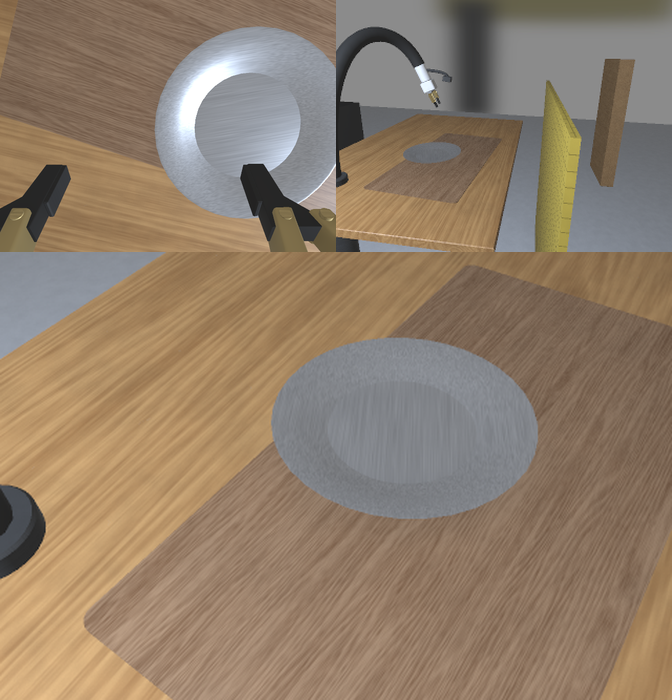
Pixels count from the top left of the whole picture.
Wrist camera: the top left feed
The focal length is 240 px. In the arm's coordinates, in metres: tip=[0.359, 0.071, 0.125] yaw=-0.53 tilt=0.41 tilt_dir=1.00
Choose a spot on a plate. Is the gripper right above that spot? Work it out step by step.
Plate: pixel (248, 118)
Where the gripper would land: (160, 116)
Gap right in the image: about 0.117 m
Gap up in the image: about -0.006 m
Image right, in the arm's axes = (cos(yaw), sin(yaw)) = (cos(-0.53), sin(-0.53)) = (0.863, -0.506)
Image up, in the arm's axes = (-sin(yaw), cos(yaw)) = (0.506, 0.863)
Move = gap right * image right + gap up * image up = 0.117 * (0.863, -0.506) + (-0.006) * (0.506, 0.863) = (0.098, -0.064) m
New position = tip + move = (0.359, 0.071) + (0.098, -0.064) = (0.457, 0.007) m
Distance to move = sqrt(0.098^2 + (-0.064)^2) = 0.117 m
Lined up (within 0.02 m)? 0.117 >= 0.02, so no
